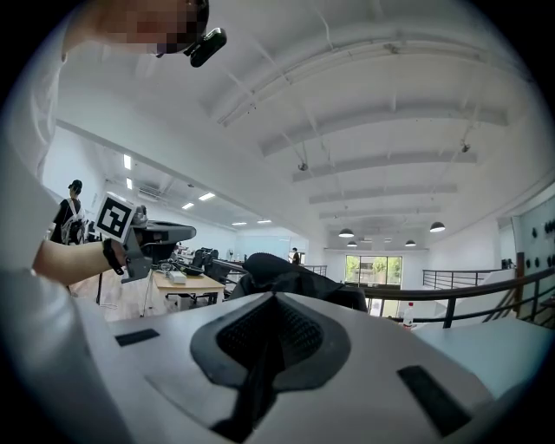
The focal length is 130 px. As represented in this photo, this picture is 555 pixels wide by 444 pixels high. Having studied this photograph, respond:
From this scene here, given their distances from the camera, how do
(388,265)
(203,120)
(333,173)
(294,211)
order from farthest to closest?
1. (388,265)
2. (294,211)
3. (333,173)
4. (203,120)

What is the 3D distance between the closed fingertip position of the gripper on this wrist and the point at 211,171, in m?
2.494

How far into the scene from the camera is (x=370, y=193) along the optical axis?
3838mm

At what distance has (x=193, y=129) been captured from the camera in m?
1.665

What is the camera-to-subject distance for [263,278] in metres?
0.264

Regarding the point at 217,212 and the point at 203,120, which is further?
the point at 217,212

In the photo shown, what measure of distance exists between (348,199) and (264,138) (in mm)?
3443

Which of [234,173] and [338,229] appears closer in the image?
[234,173]

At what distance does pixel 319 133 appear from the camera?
2.148 meters

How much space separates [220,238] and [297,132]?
6201 mm

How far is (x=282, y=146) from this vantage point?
8.647 ft

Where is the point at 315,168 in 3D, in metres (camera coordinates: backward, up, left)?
(-3.461, 1.577, -1.062)

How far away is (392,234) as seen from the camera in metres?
5.152

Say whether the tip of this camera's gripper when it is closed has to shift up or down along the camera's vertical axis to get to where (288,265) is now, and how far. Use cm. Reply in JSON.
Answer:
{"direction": "down", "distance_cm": 3.4}

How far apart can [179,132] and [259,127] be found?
149.0 centimetres

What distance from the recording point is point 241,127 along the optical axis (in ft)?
7.437

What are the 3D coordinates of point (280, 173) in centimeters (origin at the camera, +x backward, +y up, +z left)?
(-365.2, 146.7, -8.6)

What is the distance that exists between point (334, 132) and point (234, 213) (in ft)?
17.749

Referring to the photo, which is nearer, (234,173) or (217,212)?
(234,173)

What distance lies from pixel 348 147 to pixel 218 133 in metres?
2.781

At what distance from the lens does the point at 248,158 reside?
273.1 cm

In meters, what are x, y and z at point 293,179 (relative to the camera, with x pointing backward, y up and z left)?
(-3.982, 1.401, -0.501)

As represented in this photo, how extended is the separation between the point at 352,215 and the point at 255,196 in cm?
427.7

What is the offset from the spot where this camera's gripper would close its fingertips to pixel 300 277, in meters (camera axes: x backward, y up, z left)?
(-0.137, -0.049, -0.052)

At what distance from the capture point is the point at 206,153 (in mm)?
1956

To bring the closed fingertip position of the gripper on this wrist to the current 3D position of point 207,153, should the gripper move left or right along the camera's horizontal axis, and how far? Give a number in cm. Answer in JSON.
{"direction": "left", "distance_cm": 121.1}

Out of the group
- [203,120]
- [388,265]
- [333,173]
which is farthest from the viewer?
[388,265]
